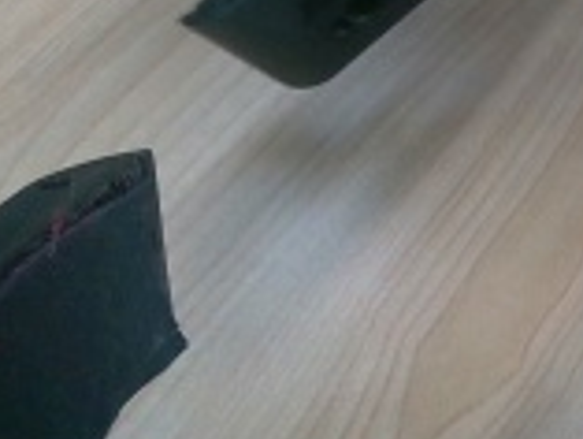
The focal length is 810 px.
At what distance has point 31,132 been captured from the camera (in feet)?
0.76

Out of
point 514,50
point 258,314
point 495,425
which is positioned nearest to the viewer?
point 495,425

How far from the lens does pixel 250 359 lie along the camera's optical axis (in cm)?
19.1

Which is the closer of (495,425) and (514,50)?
(495,425)

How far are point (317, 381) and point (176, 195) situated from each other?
0.205ft

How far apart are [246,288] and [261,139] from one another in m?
0.04

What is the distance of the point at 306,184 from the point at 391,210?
2.4 cm

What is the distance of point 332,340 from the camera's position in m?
0.19

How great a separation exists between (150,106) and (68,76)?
2.6cm

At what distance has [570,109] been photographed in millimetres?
219

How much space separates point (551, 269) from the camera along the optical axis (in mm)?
193

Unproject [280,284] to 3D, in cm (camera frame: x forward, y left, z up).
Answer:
(20.0, 0.2, -1.5)

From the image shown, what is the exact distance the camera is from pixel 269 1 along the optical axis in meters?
0.12

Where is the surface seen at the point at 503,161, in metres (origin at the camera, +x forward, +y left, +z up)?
(0.211, -0.057, 0.015)

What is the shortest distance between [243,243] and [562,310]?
0.08 m

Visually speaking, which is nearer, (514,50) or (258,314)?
(258,314)

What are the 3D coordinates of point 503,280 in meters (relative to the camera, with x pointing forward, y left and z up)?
(0.193, -0.052, -0.015)

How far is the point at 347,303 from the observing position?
195mm

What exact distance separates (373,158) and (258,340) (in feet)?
0.19

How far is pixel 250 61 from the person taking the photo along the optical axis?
134mm

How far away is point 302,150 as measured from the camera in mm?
220

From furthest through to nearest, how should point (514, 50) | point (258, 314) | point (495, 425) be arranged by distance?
point (514, 50)
point (258, 314)
point (495, 425)
